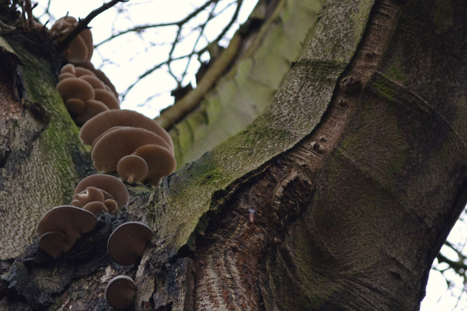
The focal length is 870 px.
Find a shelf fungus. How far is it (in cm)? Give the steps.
Pixel: (130, 146)
Opposite edges: (84, 124), (176, 168)
Span in the image = sqrt((176 - 84)**2 + (168 - 124)**2) = 102 px
True span ~ 13.4 cm
Distance = focal length * true span / span in the image = 870 * 13.4 / 102 = 114.3 cm
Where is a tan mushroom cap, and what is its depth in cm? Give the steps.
Pixel: (121, 120)
Opposite edges: (82, 126), (167, 132)
Span in the image = sqrt((167 - 82)**2 + (132 - 126)**2) = 85 px
True span ~ 11.6 cm
Distance = focal length * true span / span in the image = 870 * 11.6 / 85 = 118.7 cm
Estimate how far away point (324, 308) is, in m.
0.847
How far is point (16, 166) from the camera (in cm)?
98.6
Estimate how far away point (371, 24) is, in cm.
86.8
